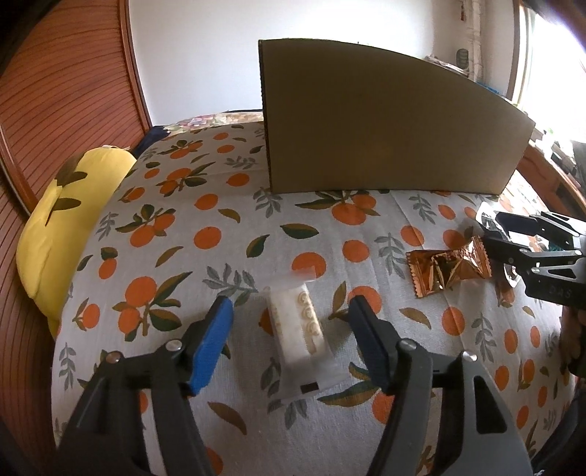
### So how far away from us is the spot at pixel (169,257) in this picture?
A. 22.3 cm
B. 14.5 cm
B.

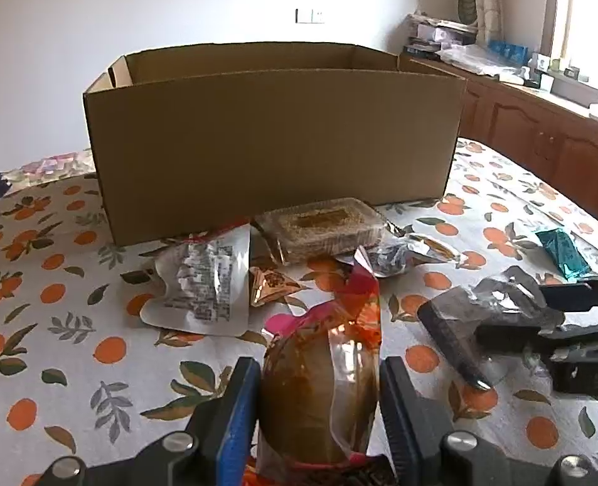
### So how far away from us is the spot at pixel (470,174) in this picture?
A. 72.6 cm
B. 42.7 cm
B.

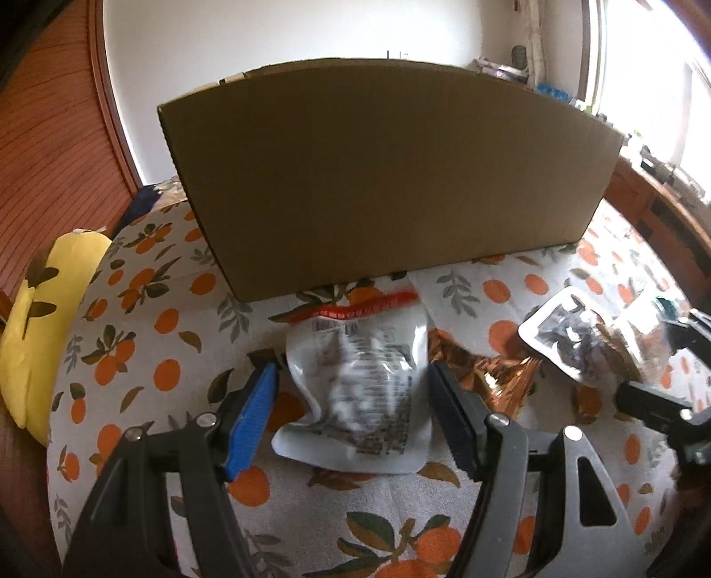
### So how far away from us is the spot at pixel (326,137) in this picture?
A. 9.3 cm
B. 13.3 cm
A.

